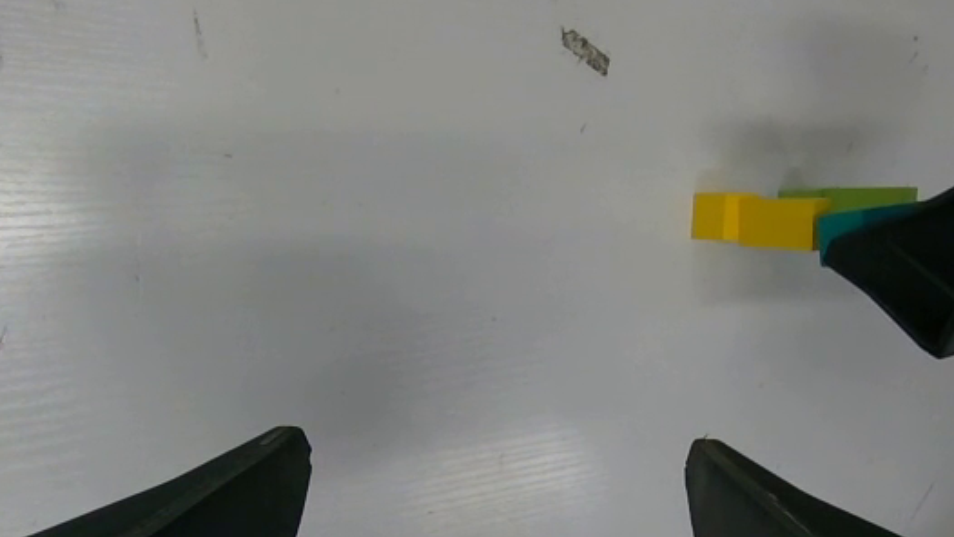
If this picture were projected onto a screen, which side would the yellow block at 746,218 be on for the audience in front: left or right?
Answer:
right
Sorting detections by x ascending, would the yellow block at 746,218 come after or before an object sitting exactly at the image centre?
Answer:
after
